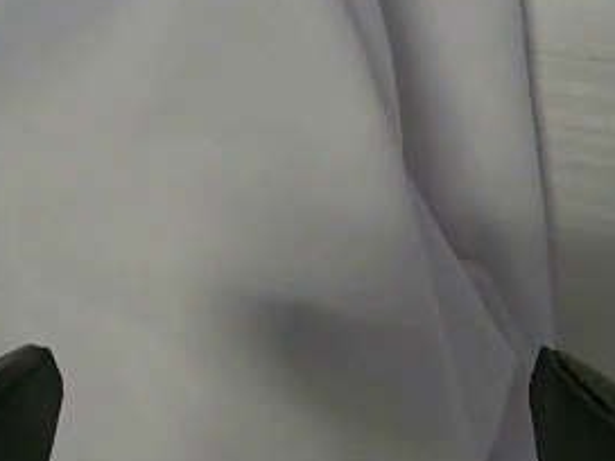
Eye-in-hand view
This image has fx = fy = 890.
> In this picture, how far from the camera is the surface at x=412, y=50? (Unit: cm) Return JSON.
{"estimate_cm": 19.9}
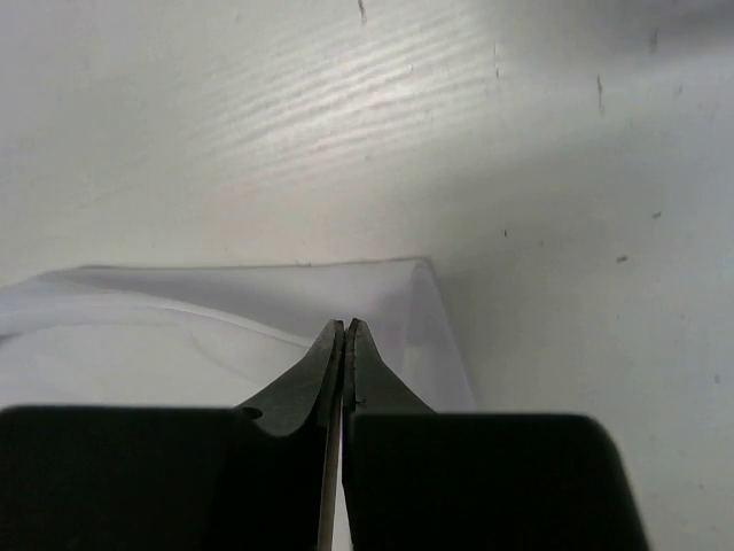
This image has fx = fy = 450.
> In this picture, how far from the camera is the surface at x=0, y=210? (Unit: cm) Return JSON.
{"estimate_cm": 22.5}
